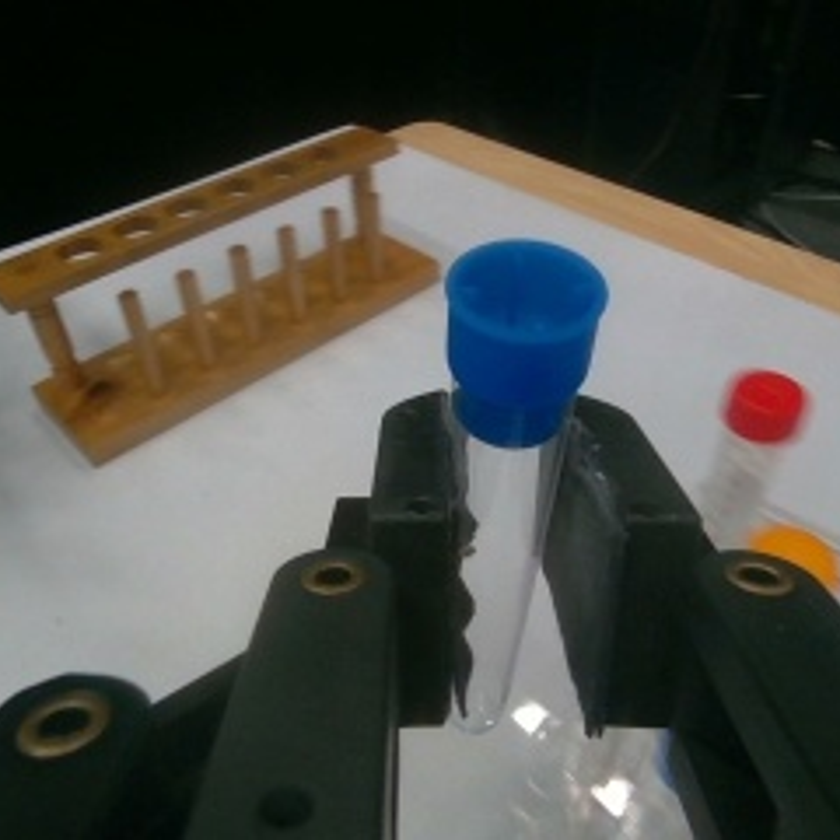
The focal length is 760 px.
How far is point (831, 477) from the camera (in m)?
0.351
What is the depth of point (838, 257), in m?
1.709
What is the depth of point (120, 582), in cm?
32.1
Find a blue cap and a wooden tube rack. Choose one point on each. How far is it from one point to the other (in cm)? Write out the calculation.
Blue cap: pixel (526, 288), depth ≈ 6.5 cm
Wooden tube rack: pixel (120, 393), depth ≈ 39.3 cm
Offset across the image ≈ 16.6 cm
Depth offset = 39.3 - 6.5 = 32.8 cm
Straight-line distance = sqrt(offset across the image^2 + depth offset^2) = sqrt(16.6^2 + 32.8^2) = 36.8 cm
